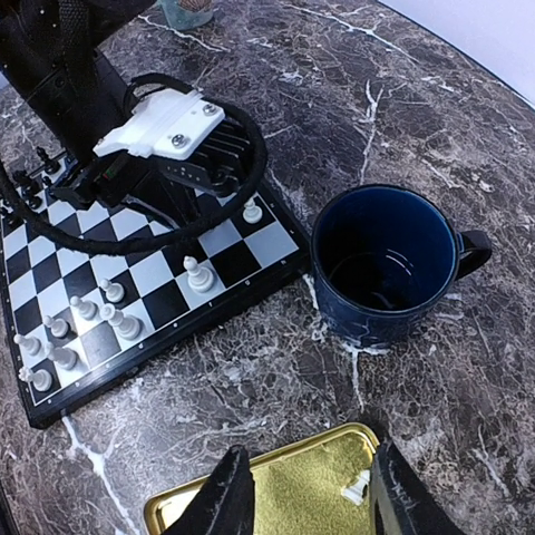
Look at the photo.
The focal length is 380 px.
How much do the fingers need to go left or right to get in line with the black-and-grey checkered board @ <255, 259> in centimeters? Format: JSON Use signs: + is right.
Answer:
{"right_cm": -4}
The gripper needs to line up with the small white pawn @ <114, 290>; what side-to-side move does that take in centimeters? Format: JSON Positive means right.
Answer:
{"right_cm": -16}
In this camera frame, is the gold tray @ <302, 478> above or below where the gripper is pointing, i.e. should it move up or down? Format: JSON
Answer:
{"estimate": "down"}
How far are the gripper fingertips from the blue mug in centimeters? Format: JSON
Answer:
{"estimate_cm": 21}
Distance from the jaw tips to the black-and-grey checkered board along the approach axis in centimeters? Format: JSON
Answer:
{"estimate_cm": 21}
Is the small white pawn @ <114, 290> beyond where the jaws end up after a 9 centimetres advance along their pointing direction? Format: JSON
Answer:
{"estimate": true}
